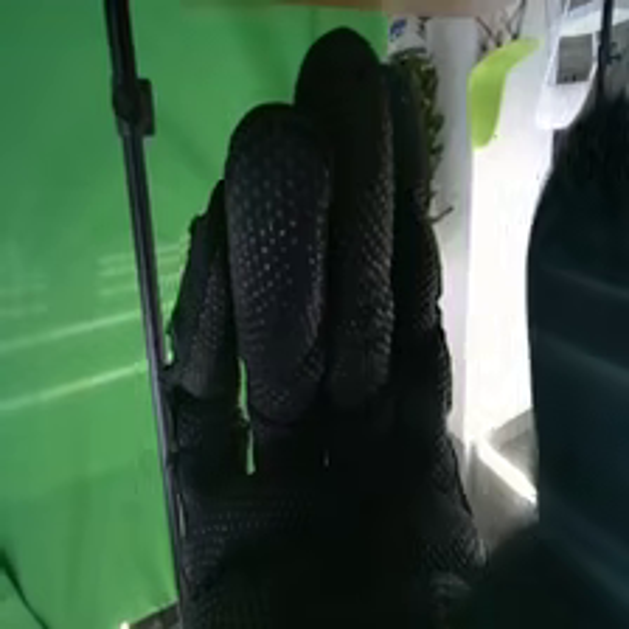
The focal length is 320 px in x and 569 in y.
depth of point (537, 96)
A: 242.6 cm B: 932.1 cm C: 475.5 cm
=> A
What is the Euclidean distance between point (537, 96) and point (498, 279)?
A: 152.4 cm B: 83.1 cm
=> B
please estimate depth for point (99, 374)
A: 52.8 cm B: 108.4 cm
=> B
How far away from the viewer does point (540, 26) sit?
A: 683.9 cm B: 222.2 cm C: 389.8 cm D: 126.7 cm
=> B
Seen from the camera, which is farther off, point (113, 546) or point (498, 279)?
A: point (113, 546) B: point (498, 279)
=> B
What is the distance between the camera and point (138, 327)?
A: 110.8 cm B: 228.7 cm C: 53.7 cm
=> A
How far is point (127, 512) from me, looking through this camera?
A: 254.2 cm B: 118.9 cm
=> B
